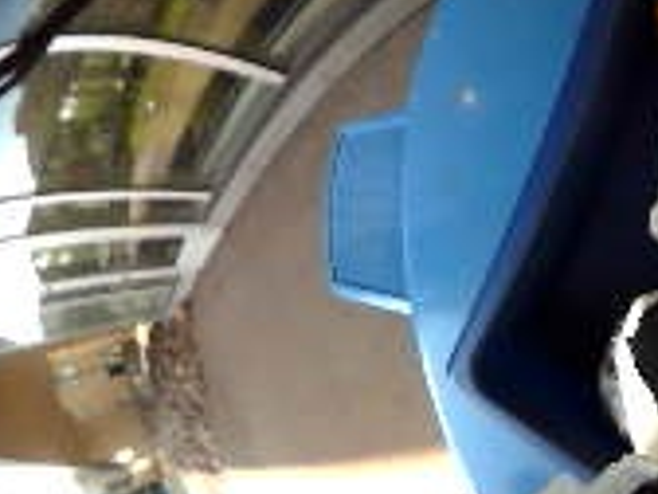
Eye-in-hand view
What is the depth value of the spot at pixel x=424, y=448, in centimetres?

107.0 centimetres

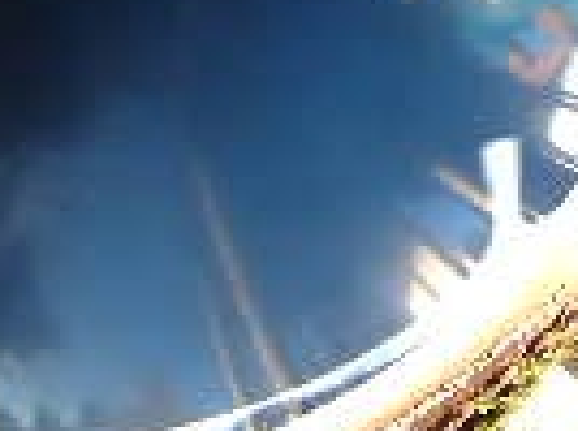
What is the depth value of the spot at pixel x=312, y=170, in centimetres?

9.6 centimetres

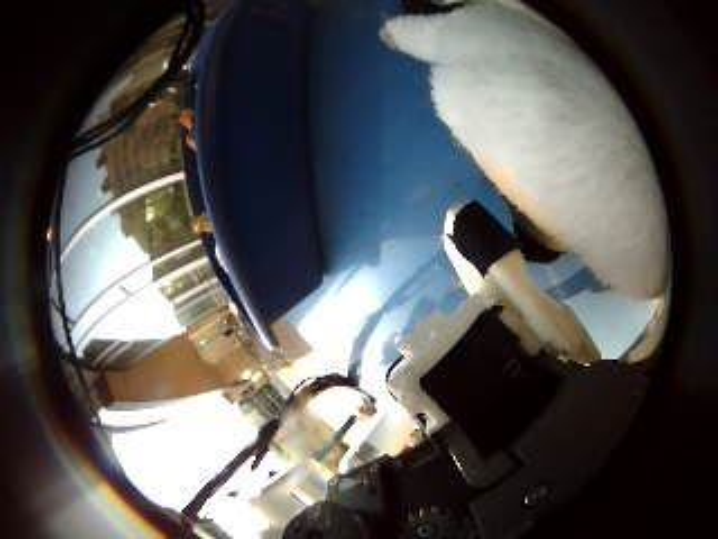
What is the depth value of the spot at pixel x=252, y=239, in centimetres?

11.6 centimetres

